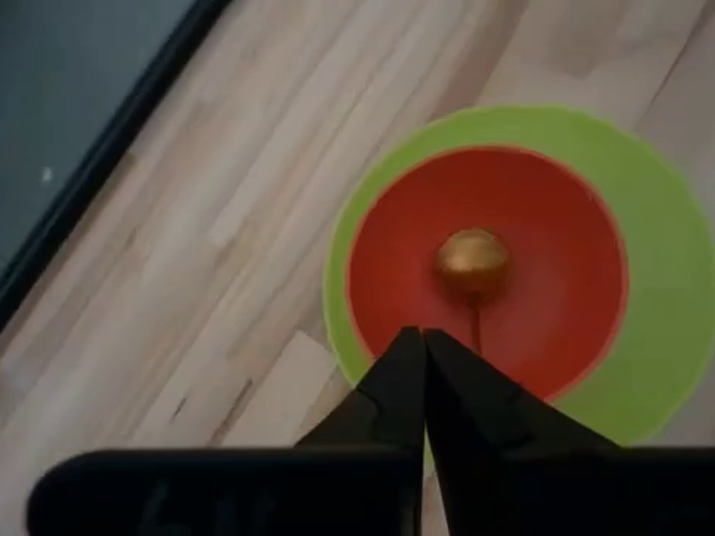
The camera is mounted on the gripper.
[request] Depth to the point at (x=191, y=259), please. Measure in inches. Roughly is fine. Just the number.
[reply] 17
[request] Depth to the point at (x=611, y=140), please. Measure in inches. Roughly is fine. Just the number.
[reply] 13
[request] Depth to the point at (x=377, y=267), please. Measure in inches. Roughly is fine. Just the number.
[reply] 12
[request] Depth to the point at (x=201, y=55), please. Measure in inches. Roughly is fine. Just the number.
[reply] 19
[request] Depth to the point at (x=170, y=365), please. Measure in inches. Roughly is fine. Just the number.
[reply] 16
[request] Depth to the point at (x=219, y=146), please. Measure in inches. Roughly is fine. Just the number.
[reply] 18
